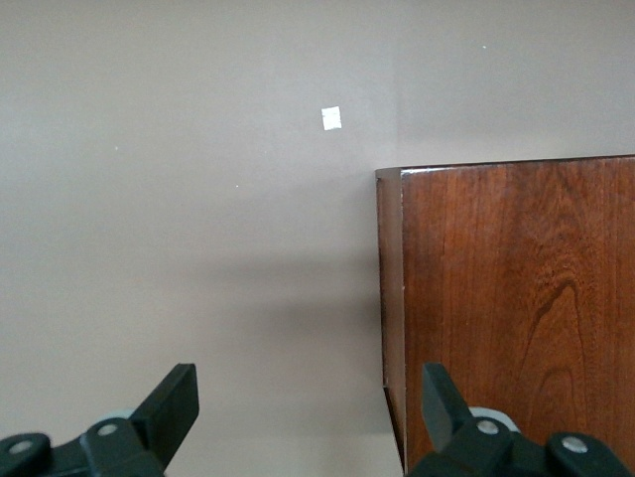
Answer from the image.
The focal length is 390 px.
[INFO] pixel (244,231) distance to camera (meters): 0.575
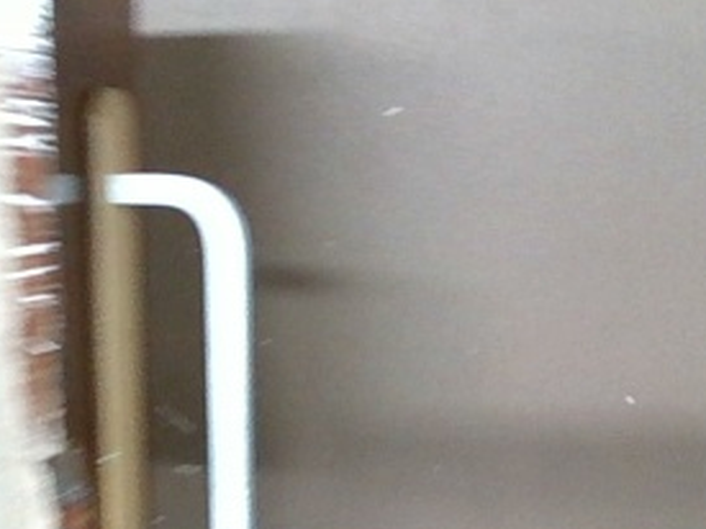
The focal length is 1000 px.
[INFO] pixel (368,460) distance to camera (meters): 0.395
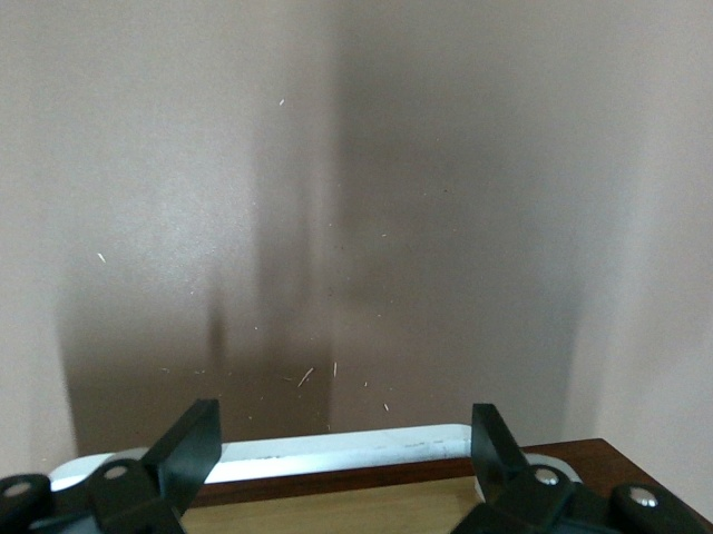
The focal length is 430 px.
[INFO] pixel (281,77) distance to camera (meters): 0.259
